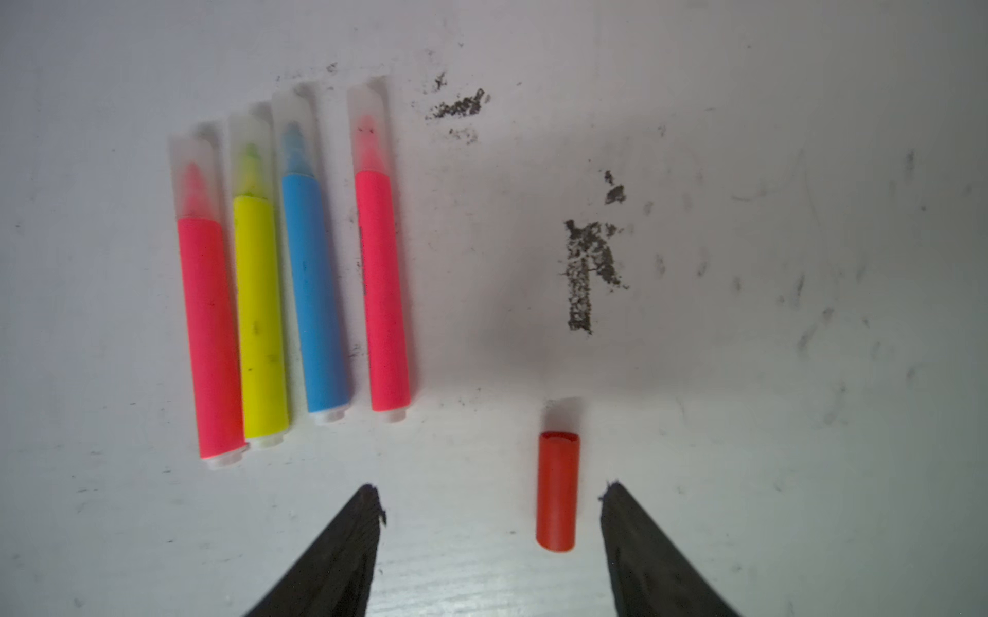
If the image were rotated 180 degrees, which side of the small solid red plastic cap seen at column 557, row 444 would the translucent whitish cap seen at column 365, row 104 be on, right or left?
right
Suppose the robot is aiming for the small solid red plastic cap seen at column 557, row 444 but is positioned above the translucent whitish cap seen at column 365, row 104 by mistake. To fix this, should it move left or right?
right
